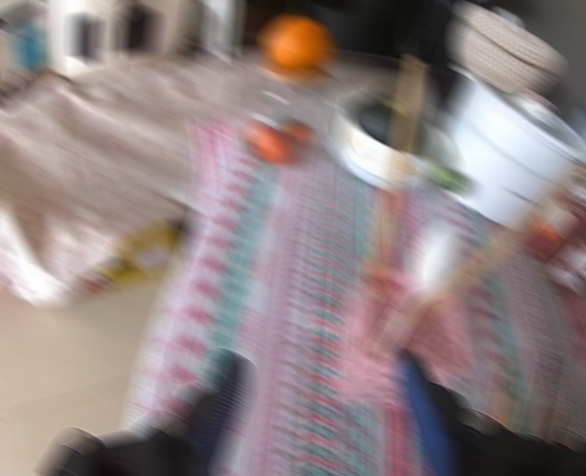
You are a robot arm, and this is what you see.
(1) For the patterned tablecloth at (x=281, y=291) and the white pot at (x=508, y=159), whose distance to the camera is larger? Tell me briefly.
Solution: Looks like the white pot.
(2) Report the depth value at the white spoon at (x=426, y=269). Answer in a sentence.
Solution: It's about 20.8 centimetres away.
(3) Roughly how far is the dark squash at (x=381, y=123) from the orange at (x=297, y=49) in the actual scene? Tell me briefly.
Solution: About 14.4 centimetres, straight-line.
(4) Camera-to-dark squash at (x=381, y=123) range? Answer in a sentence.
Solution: That's 39.0 centimetres.
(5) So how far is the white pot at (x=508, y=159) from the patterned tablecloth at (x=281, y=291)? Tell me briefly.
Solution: Just about 34.6 centimetres.
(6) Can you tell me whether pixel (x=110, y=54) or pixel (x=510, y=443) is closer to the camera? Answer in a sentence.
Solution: Pixel (x=510, y=443) is closest.
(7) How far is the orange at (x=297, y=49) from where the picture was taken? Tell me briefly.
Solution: 34.5 centimetres or so.
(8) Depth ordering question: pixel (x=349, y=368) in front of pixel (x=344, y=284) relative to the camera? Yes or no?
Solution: yes
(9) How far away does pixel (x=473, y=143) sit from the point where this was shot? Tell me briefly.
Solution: About 39.6 centimetres from the camera.
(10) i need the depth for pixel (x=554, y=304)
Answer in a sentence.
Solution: The camera is 35.4 centimetres from pixel (x=554, y=304).
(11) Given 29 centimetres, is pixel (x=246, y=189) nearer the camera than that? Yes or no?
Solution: no
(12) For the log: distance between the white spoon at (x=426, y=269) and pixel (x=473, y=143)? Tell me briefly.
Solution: Approximately 29.7 centimetres.
